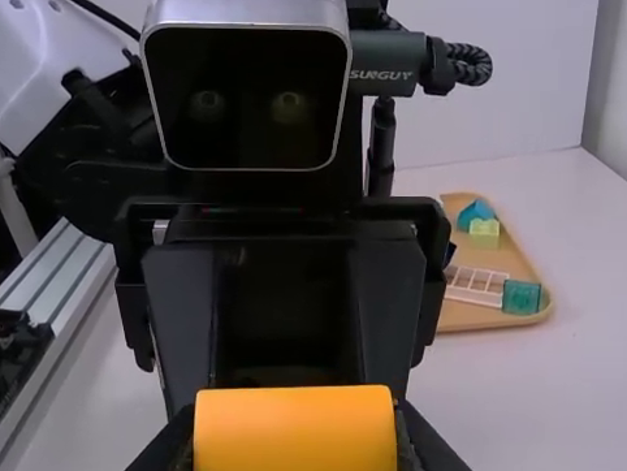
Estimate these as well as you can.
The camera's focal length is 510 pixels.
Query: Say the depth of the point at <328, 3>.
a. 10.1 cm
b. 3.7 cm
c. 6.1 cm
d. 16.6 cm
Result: a
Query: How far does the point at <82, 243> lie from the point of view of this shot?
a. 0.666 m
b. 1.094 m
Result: a
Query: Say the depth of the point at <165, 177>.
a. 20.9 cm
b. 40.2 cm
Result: a
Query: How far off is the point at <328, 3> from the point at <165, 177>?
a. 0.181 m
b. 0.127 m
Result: b
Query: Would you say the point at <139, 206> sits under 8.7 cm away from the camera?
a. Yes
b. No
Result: b
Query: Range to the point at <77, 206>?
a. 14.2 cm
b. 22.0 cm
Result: b
